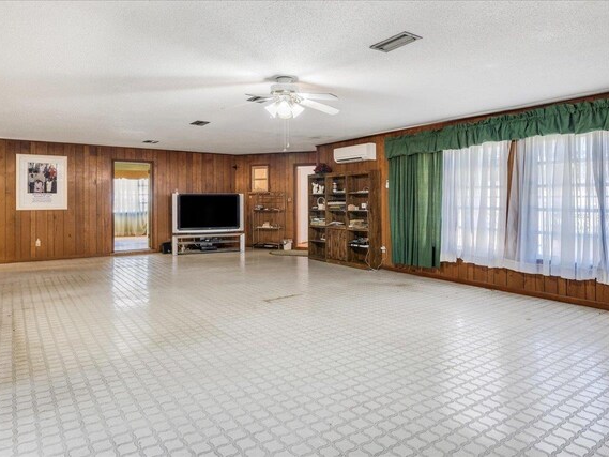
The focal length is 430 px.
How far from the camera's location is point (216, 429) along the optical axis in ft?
7.50

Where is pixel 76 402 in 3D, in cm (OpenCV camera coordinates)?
(-136, 104, 258)

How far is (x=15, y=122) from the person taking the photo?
665 cm

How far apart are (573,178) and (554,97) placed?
97 centimetres

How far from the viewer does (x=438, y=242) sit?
673 cm

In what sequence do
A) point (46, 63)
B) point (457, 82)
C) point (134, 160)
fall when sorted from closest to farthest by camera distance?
1. point (46, 63)
2. point (457, 82)
3. point (134, 160)

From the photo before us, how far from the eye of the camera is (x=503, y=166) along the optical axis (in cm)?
582

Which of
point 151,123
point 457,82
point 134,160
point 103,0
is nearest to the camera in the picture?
point 103,0

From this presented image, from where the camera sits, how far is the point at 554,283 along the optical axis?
17.6 ft

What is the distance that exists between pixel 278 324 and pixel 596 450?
269 cm

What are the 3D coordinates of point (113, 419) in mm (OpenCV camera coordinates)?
(-1054, 1054, 2395)

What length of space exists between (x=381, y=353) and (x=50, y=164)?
8.27 meters

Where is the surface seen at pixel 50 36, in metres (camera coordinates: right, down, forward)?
(-1.92, -1.45, 3.27)

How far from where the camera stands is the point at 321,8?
283 centimetres

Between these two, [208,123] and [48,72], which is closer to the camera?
[48,72]

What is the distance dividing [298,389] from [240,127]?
537 cm

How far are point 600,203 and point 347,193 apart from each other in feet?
14.0

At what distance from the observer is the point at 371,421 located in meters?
2.37

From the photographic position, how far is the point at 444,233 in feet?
21.9

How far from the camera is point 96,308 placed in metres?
4.85

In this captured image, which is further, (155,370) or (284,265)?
(284,265)

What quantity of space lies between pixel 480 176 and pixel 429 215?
41.0 inches

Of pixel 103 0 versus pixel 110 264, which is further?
pixel 110 264
